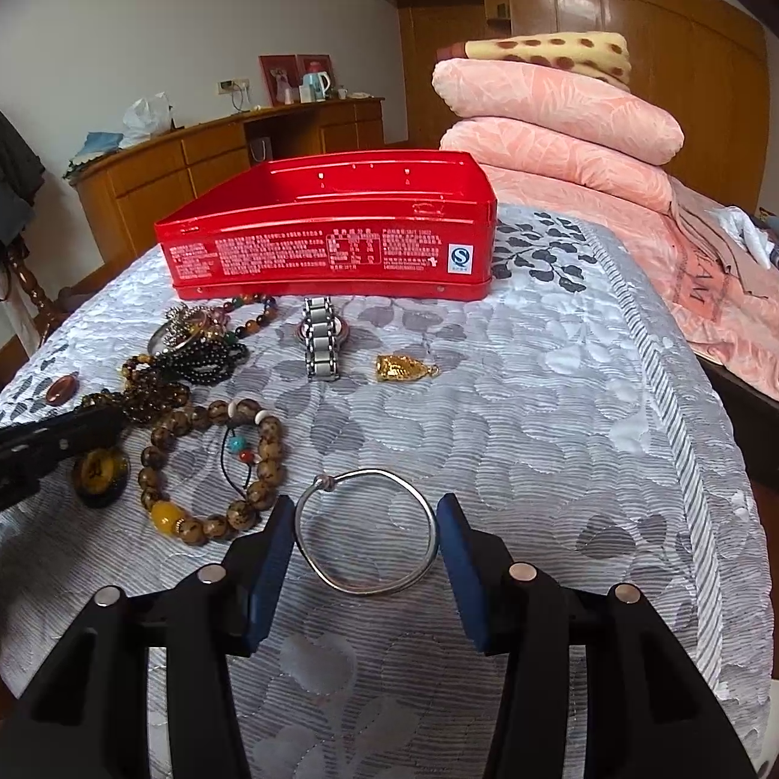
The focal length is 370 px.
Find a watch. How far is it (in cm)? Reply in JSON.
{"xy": [322, 339], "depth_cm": 18.8}
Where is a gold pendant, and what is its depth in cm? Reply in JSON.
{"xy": [405, 366], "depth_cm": 18.3}
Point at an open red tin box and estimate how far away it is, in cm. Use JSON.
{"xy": [331, 246], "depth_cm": 21.7}
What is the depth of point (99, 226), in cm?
125.6
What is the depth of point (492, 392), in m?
0.173
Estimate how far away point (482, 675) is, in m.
0.089
